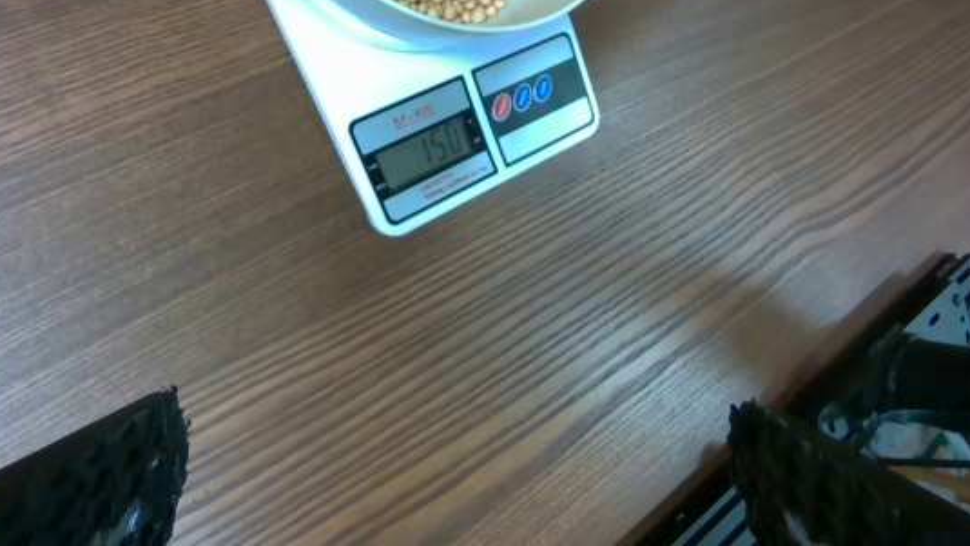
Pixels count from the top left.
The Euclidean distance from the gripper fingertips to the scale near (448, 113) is 23 cm.
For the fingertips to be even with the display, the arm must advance 21 cm.
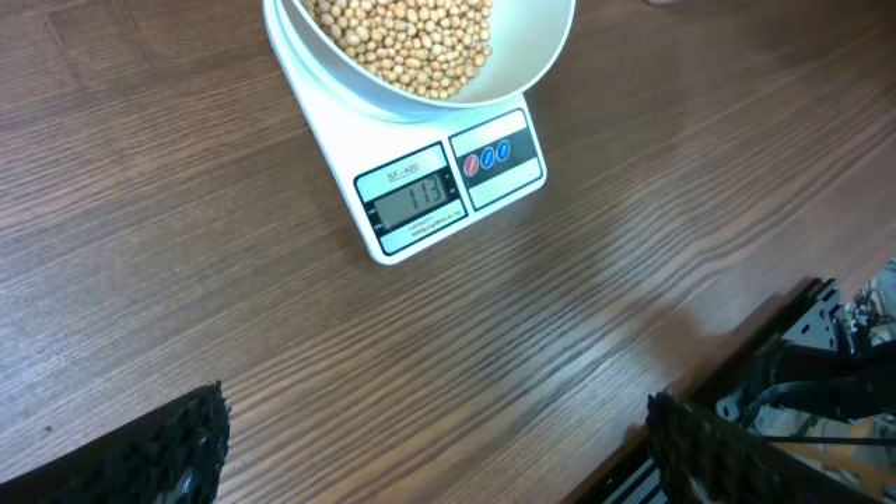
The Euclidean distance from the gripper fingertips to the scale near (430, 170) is 22 cm.
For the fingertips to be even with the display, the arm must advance 22 cm.
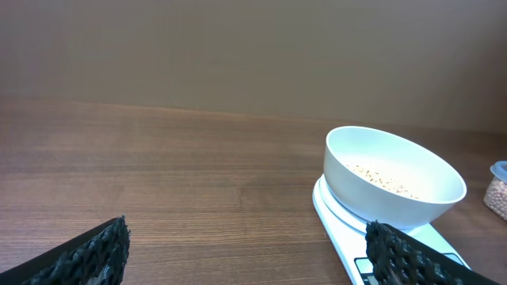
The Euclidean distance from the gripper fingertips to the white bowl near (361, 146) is 35 cm.
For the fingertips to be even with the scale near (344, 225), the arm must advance 17 cm.
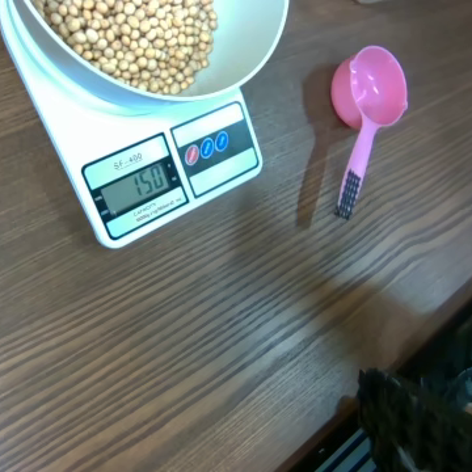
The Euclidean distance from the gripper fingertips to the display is 22 cm.
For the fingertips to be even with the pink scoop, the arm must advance 36 cm.
